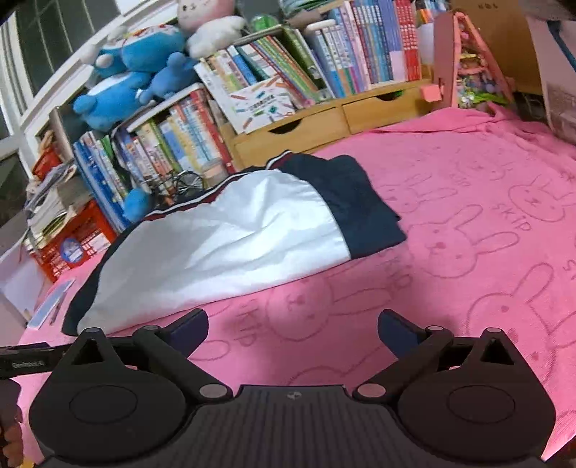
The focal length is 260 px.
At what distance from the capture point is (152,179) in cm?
56.2

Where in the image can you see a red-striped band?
(218, 189)

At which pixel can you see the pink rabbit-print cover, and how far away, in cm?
(486, 223), 19.9 cm

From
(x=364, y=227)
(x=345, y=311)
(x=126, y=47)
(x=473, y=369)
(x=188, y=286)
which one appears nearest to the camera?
(x=473, y=369)

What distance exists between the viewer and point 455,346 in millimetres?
75

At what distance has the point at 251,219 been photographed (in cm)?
34.3

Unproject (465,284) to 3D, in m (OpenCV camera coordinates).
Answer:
(0.120, 0.026, 0.164)

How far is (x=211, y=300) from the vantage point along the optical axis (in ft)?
0.812

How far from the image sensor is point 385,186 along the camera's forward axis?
31.6 cm

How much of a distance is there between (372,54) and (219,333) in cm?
60.1

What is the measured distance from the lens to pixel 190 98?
0.489m

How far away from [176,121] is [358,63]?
0.415 m

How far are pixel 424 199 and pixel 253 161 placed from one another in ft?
1.241

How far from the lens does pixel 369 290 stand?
7.85 inches

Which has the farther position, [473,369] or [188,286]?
[188,286]

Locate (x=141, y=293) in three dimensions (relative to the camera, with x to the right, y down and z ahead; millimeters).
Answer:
(-185, 55, 289)

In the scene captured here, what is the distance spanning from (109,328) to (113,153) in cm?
45.1

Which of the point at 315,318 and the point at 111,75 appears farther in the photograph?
the point at 111,75

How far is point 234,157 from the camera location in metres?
0.540
